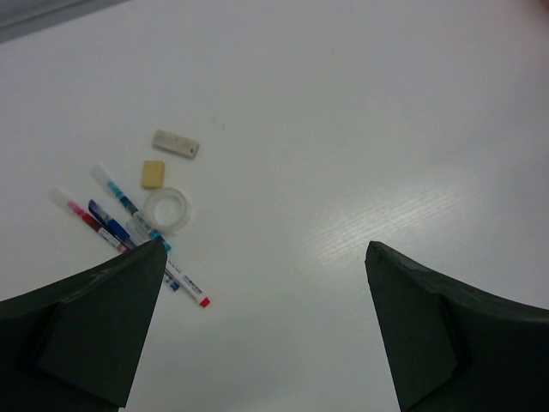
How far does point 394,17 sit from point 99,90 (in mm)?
401

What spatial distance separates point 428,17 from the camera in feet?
1.463

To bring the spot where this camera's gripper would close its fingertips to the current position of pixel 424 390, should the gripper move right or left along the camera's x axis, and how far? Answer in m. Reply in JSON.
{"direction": "right", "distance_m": 0.047}

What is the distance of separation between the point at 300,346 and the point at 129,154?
0.990 feet

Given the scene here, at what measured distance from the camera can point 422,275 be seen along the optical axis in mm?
101

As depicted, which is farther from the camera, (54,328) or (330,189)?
(330,189)

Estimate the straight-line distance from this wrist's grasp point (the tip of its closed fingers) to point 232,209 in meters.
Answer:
0.248

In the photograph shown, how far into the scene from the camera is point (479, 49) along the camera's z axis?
434 millimetres

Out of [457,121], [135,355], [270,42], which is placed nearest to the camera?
[135,355]

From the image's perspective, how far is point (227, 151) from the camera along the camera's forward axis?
40.8cm

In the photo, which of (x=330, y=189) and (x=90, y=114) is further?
(x=90, y=114)

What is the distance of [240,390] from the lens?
0.349m

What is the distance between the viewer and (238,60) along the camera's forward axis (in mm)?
436

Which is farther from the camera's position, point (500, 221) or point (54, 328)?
point (500, 221)

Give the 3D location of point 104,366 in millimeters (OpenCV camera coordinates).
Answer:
(-52, 46, 99)

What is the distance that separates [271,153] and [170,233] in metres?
0.152

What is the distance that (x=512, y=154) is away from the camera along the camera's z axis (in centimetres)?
40.1

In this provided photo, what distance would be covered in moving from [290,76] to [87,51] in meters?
0.273

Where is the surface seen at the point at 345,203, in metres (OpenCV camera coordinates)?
(0.080, -0.008, 0.391)

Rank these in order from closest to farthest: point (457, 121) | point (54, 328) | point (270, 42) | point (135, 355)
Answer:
point (54, 328) < point (135, 355) < point (457, 121) < point (270, 42)

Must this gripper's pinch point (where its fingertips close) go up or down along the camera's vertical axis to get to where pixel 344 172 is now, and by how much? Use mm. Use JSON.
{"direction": "up", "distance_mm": 61}

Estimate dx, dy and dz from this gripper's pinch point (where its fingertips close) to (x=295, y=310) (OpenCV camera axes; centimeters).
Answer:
(2.6, 9.2, 21.6)

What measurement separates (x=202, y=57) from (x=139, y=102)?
10.2cm

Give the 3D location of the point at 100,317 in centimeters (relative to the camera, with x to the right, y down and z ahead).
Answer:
(-5.1, 3.1, 9.7)

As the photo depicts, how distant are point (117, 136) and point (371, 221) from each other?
1.071ft

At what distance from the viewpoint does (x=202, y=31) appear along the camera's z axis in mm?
447

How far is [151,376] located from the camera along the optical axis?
13.90 inches
